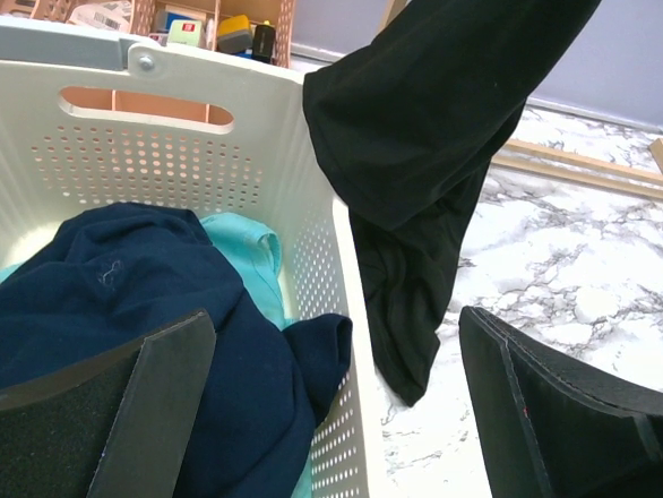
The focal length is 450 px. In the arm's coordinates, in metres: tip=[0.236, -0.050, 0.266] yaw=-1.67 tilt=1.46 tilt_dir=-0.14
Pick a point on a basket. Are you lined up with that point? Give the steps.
Basket: at (319, 267)
Where the gripper would land if lowered straight down: (283, 404)
Gap right in the picture: about 0.024 m
Gap up in the picture: about 0.111 m
Picture right, in the arm's axes = (cos(yaw), sin(yaw)) = (cos(-1.67), sin(-1.67)) = (-0.099, -0.995)
Picture up, in the arm's axes = (-sin(yaw), cos(yaw)) = (0.995, -0.099)
Move = gap right * picture right + gap up * picture up = 0.024 * (-0.099, -0.995) + 0.111 * (0.995, -0.099) = (0.108, -0.035) m
Goal = tip + move = (0.236, -0.050) + (0.108, -0.035) = (0.344, -0.085) m
Length of the move = sqrt(0.108^2 + (-0.035)^2) = 0.114 m
Lined up (within 0.02 m)? 0.114 >= 0.02, so no
